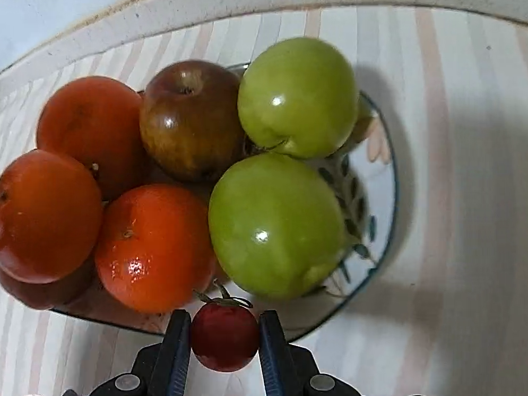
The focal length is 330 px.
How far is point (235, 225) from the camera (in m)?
0.116
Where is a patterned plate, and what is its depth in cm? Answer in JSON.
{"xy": [359, 171], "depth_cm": 14.2}
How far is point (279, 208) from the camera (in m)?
0.111
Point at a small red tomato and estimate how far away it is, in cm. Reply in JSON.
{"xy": [224, 329], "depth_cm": 10.6}
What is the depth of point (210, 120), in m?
0.140
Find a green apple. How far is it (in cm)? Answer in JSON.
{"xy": [297, 97], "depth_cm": 11.6}
